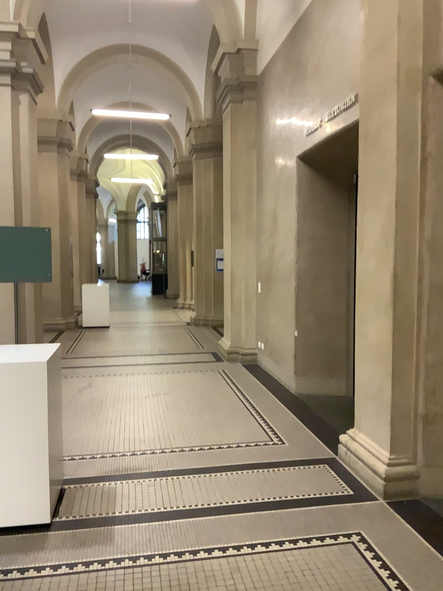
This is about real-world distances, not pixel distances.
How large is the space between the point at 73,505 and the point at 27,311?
1408mm

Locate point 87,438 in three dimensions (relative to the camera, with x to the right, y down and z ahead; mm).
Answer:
(-1156, 1300, 4281)

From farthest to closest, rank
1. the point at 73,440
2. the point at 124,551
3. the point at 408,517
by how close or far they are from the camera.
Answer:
the point at 73,440
the point at 408,517
the point at 124,551

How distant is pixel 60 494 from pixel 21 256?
5.54 ft

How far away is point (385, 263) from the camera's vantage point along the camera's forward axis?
11.1ft

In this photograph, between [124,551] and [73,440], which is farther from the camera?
[73,440]

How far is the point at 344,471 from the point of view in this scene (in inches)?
143

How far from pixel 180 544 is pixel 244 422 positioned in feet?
6.62

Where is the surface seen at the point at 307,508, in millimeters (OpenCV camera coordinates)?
(545, 1382, 3111)

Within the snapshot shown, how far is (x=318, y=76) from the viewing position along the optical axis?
15.3 ft

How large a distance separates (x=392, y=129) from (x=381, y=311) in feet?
4.05

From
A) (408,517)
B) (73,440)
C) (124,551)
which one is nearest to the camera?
(124,551)

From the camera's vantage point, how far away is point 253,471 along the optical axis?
12.0 feet

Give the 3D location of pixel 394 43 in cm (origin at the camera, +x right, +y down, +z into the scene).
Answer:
(114, -160, 321)

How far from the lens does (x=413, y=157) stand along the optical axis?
3.23m

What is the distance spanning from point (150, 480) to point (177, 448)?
0.59 meters

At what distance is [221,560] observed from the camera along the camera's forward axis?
2574mm

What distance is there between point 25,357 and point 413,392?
251 cm

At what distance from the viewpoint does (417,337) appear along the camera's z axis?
327 cm

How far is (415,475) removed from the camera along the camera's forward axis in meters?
3.29

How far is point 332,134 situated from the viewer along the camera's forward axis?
4559 mm

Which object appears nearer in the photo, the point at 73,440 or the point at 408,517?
the point at 408,517
